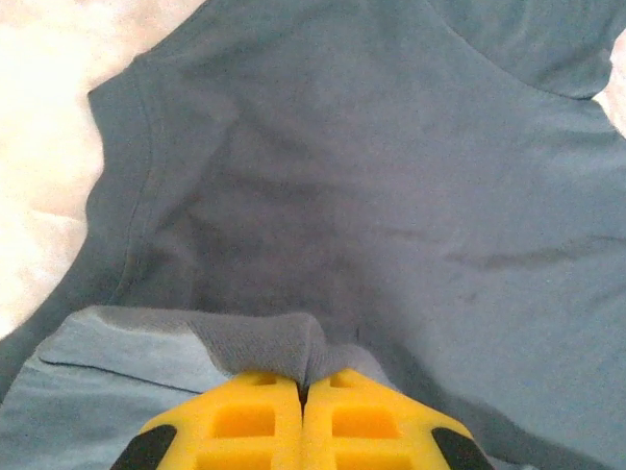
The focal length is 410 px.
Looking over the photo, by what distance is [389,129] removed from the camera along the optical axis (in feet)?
0.837

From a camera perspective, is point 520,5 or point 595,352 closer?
point 520,5

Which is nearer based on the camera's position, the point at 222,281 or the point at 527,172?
the point at 222,281

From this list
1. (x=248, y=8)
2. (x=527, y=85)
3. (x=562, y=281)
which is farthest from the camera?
(x=562, y=281)

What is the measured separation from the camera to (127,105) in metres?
0.203

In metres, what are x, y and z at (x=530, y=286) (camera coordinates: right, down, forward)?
(0.162, 0.038, 0.309)

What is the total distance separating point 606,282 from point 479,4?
24.0cm

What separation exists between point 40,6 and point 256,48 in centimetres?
10.4

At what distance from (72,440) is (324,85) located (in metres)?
0.226

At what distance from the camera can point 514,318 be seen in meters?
0.306

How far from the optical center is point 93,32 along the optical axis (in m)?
0.194

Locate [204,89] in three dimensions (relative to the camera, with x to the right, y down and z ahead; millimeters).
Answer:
(-57, -77, 215)

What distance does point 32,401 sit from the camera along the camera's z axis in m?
0.184

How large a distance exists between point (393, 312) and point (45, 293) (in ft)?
0.653

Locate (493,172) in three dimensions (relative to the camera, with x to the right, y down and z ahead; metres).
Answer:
(0.125, -0.043, 0.286)

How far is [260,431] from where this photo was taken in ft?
0.240

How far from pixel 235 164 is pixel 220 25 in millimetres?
73

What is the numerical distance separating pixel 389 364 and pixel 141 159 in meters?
0.196

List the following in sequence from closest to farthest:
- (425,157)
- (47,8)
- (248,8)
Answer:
1. (47,8)
2. (248,8)
3. (425,157)

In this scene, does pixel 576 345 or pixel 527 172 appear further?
pixel 576 345

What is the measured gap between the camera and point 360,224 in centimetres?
25.5

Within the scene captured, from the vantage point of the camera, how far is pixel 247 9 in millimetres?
219

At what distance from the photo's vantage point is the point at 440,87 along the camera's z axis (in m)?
0.265
